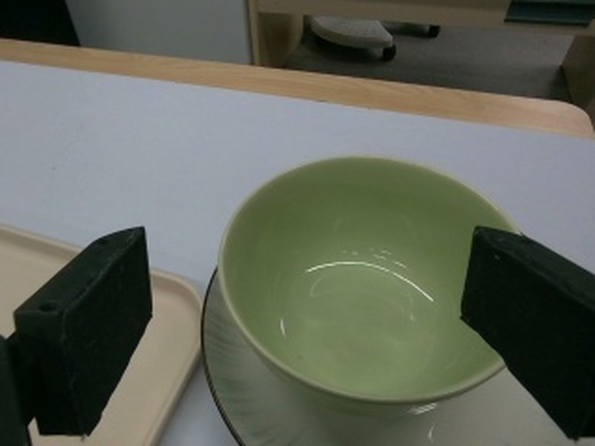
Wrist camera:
**distance from camera to the spot at <313, 196>, in m?**
around 0.203 m

**I'd like to know the distance between the spot at <313, 359> and the spot at <320, 58>. (in m)**
around 1.737 m

**What's the 3D distance the spot at <300, 88> to the spot at <246, 36>, in m?**
around 1.091 m

**Camera-to-spot at <313, 359> range, in m?**
around 0.188 m

**Give the depth of the spot at <283, 231> relative to the camera. (in m)**
around 0.199 m

**Depth comparison between the spot at <320, 58> and the spot at <246, 36>: which is farther?**
the spot at <320, 58>

